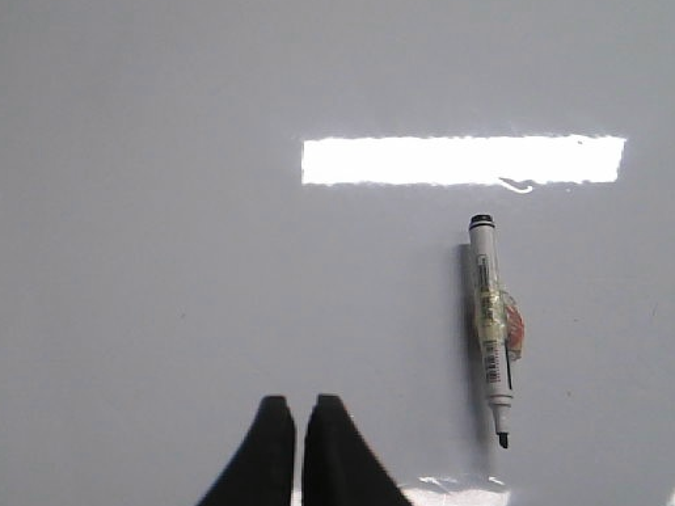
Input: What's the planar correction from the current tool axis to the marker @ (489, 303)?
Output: You'd move 111 millimetres to the right and 82 millimetres down.
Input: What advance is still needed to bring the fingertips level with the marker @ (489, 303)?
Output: Something like 239 millimetres.
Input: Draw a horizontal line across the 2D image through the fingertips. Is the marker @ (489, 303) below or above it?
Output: The marker @ (489, 303) appears above the fingertips in the 2D image.
